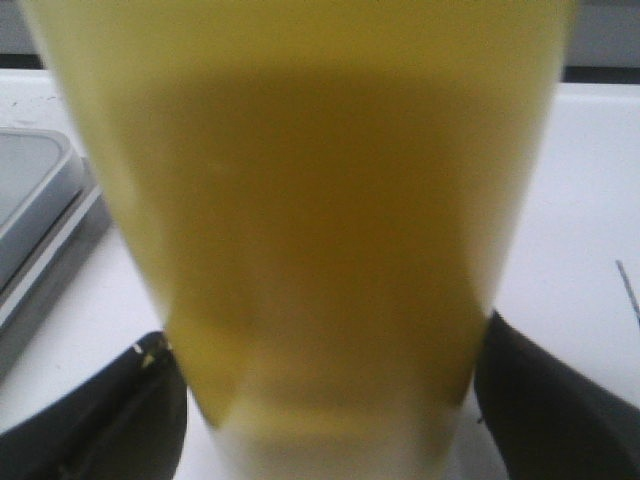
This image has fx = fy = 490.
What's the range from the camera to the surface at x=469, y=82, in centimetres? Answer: Around 7.3 cm.
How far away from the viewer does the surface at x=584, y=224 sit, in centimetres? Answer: Around 21.5 cm.
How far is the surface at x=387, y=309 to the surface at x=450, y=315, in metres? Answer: Around 0.019 m.
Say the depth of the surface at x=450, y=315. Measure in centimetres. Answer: Around 9.2 cm.
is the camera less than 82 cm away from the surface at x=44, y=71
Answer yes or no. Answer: Yes.
